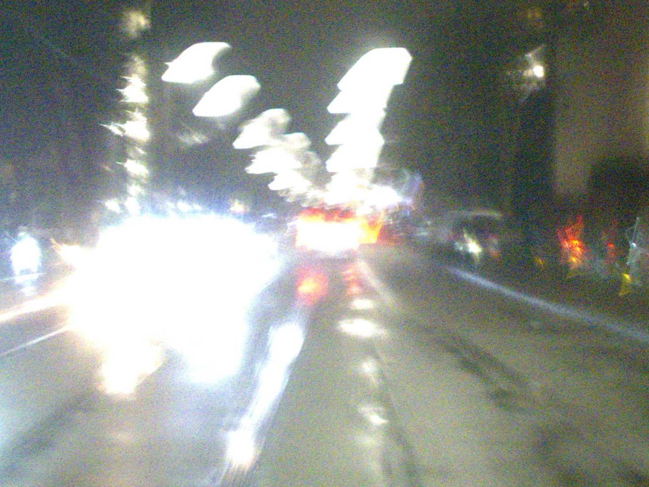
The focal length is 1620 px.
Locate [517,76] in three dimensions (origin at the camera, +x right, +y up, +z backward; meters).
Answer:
(7.30, 6.25, -61.28)

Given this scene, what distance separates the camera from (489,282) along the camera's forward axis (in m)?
49.6

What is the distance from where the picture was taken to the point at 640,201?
116 ft

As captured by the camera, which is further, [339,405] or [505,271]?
[505,271]

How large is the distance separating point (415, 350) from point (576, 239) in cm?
2551

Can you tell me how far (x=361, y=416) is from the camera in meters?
12.1

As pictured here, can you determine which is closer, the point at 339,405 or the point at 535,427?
the point at 535,427

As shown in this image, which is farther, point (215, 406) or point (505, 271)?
point (505, 271)

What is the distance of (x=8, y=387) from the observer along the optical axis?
13.8 metres

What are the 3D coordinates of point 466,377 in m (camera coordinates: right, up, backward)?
(1.29, -1.21, -14.76)

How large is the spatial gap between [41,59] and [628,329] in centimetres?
3446

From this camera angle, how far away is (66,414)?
39.3 ft

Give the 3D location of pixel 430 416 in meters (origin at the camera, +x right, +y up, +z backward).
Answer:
(0.77, -1.25, -11.86)

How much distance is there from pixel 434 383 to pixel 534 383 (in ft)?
2.94

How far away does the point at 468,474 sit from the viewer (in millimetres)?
9449

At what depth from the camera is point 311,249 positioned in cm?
5801

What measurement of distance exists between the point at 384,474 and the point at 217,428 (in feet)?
7.20

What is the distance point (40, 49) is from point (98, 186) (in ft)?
41.6

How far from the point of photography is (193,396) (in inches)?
509

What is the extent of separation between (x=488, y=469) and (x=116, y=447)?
251 cm

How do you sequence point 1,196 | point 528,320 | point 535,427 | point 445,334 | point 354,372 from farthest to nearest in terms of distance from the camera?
1. point 1,196
2. point 528,320
3. point 445,334
4. point 354,372
5. point 535,427

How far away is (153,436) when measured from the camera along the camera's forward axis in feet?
34.8

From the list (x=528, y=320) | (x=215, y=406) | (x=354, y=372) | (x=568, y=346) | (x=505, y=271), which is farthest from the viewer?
(x=505, y=271)
